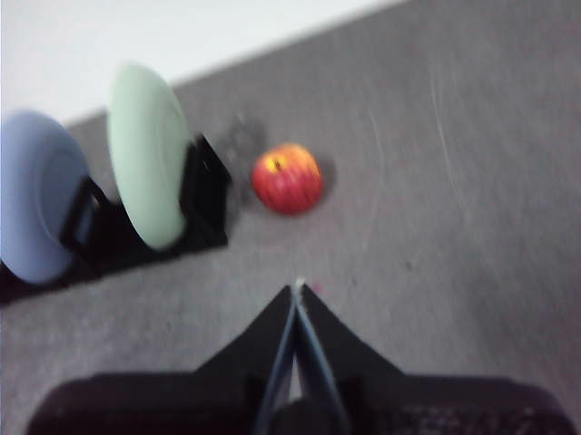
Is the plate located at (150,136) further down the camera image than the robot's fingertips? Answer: no
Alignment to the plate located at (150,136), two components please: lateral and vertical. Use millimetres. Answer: left by 130, then up by 7
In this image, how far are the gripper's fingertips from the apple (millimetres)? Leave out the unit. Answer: 286
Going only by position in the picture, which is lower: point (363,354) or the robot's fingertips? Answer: point (363,354)
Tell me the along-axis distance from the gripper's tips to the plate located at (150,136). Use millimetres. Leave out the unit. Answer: 251
